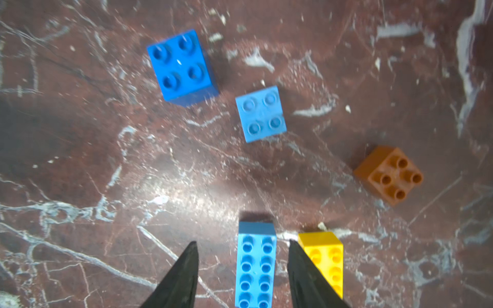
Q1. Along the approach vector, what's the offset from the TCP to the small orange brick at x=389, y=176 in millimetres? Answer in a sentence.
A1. The approach-axis offset between the TCP and the small orange brick at x=389, y=176 is 48 mm.

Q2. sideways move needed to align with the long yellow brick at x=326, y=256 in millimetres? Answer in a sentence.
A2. The off-center distance of the long yellow brick at x=326, y=256 from the gripper centerline is 69 mm right.

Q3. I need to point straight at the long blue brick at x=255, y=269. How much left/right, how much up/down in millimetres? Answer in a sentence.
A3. The gripper is lined up with the long blue brick at x=255, y=269 once it moves 10 mm right and 60 mm down.

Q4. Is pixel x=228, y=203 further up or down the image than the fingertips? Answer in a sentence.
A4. In the image, pixel x=228, y=203 appears further up.

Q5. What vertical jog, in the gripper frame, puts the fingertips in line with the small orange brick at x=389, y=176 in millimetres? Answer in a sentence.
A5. Viewed through the wrist-mounted camera, the small orange brick at x=389, y=176 is displaced vertically from the gripper's boresight by 13 mm up.

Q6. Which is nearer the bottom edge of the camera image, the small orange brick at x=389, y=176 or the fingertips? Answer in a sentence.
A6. The fingertips are closer to the bottom edge than the small orange brick at x=389, y=176.

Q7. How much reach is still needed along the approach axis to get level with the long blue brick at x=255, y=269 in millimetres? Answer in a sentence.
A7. The approach-axis offset between the TCP and the long blue brick at x=255, y=269 is 27 mm.

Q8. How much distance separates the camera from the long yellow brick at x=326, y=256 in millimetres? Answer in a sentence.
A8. By my estimate, the long yellow brick at x=326, y=256 is 143 mm from the camera.

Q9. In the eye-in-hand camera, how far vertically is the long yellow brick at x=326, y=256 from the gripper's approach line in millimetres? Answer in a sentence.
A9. Looking through the wrist camera, the vertical separation between the gripper's forward line and the long yellow brick at x=326, y=256 is 48 mm down.

